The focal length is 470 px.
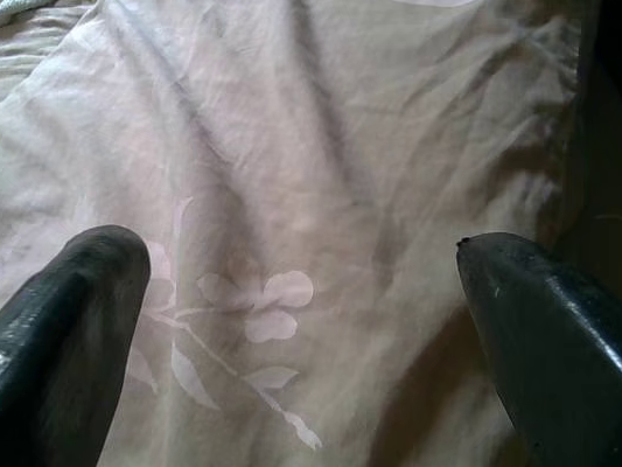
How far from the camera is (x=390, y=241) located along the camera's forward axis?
178 mm

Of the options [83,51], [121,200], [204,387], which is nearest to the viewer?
[204,387]

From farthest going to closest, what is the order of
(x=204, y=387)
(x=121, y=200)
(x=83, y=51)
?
1. (x=83, y=51)
2. (x=121, y=200)
3. (x=204, y=387)

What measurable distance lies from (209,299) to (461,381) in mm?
93

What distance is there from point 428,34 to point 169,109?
13.6 centimetres

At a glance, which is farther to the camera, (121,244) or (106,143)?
(106,143)

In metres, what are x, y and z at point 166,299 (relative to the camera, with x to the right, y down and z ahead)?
(-0.056, 0.025, 0.178)

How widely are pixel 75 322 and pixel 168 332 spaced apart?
11.1 cm

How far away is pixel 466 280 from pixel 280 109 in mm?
143

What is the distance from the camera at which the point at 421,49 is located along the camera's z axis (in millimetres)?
228

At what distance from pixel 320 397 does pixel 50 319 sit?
10.8cm

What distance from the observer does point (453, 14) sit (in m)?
0.237

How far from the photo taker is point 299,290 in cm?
17.3

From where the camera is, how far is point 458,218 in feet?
0.600

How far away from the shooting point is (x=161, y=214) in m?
0.198

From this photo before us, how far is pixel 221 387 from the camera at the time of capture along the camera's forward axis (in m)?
0.159

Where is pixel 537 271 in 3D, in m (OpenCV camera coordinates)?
(0.037, 0.006, 0.076)

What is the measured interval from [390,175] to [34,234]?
0.523 ft

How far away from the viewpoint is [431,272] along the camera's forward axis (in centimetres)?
17.2

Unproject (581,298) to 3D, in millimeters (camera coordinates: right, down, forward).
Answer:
(39, 9, 68)

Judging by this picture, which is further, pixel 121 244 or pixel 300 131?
pixel 300 131

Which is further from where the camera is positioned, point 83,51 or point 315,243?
point 83,51

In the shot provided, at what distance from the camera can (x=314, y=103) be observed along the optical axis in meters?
0.217
